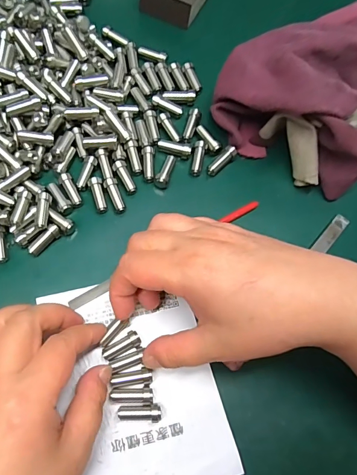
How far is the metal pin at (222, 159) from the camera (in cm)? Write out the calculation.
Endpoints: (235, 147), (208, 175)
True size ≈ 3.0 cm
Size in pixels = sqrt((235 - 208)^2 + (175 - 147)^2) = 39 px
Focal length ≈ 370 px
Depth = focal length * true size / size in pixels = 370 * 3.0 / 39 = 28.5 cm
